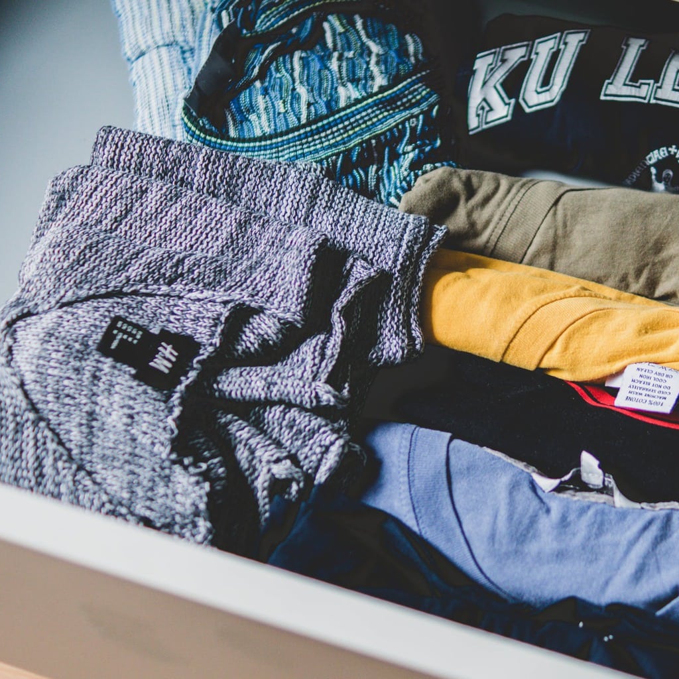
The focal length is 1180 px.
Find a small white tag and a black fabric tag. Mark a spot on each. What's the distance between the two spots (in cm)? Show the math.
Small white tag: at (648, 387), depth ≈ 64.2 cm
Black fabric tag: at (148, 353), depth ≈ 61.0 cm
Gap across the image ≈ 26.3 cm
Depth gap = 64.2 - 61.0 = 3.2 cm
Straight-line distance = √(gap across the image² + depth gap²) = √(26.3² + 3.2²) = 26.5 cm
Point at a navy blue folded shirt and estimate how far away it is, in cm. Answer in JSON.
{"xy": [672, 451], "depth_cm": 63.2}
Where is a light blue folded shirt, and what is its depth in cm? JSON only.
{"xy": [629, 550], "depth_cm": 60.1}
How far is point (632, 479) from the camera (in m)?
0.630
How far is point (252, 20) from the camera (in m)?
0.757
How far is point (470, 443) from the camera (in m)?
0.639
